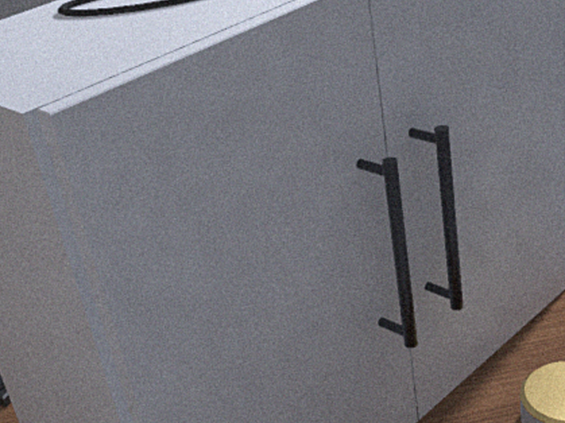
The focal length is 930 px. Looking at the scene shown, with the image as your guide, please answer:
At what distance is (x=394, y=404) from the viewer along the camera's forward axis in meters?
0.789

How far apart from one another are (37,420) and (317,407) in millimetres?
222

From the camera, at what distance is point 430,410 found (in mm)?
836

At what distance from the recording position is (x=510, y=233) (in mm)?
852

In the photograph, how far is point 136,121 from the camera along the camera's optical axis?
53.3cm

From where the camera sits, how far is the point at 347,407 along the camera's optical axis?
2.438 ft

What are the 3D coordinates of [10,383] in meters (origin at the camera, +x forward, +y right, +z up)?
(0.747, -0.216, -0.137)

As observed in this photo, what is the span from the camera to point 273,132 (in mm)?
609

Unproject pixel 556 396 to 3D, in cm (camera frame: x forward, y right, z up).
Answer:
(77.3, 23.1, -15.6)

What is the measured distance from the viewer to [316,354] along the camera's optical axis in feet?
2.293

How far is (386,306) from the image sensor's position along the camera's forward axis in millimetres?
746

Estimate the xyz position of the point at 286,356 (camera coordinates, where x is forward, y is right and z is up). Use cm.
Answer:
(67.6, 0.3, -10.5)

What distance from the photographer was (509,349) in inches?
35.11
